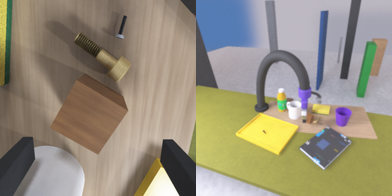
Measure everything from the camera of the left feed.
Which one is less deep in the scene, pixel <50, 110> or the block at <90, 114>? The block at <90, 114>.
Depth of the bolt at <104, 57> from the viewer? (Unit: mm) About 123 millimetres.
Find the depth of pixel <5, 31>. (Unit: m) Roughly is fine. About 0.13 metres.
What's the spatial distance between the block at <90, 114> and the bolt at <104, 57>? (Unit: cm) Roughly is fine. About 4 centimetres.
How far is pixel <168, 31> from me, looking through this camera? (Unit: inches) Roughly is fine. About 5 inches.
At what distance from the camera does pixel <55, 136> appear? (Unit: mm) About 159 millimetres.
